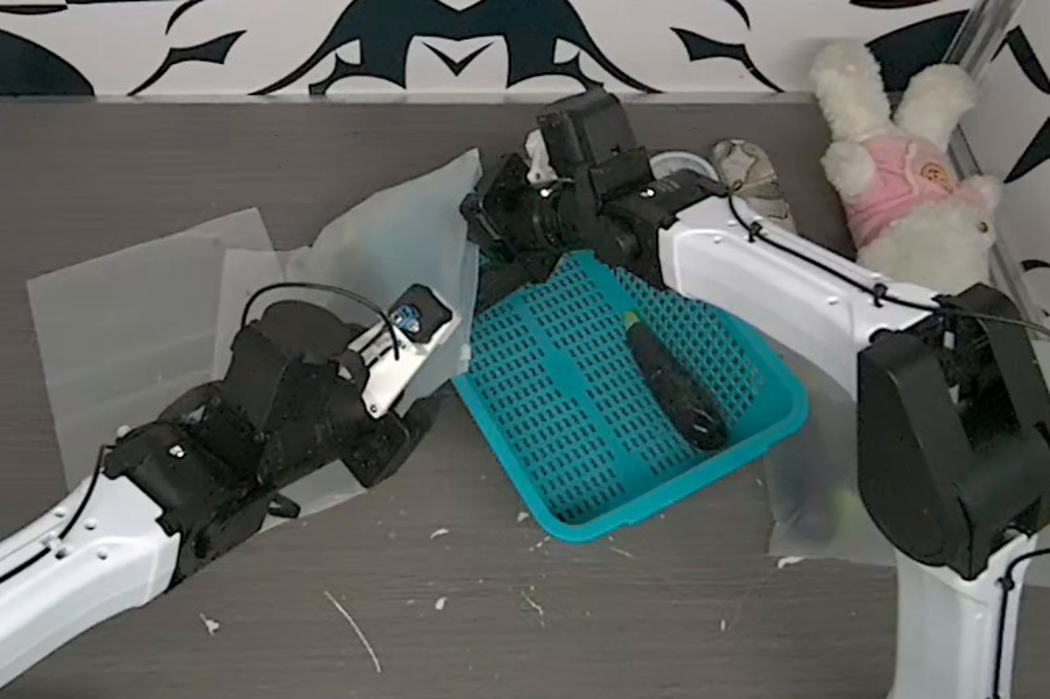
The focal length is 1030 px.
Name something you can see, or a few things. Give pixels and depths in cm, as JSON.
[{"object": "dark eggplant five", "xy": [692, 407], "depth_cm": 93.1}]
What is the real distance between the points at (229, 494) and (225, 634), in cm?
32.2
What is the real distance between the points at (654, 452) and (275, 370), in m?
0.48
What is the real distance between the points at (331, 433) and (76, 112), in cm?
69.4
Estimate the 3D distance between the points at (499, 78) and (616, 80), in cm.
14.3
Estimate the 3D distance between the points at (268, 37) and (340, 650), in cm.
66.6
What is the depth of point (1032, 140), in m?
1.11
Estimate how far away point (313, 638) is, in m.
0.85
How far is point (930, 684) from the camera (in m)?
0.62
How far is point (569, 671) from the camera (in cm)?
82.8
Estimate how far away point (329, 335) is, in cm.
62.9
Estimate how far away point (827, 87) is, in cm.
110.9
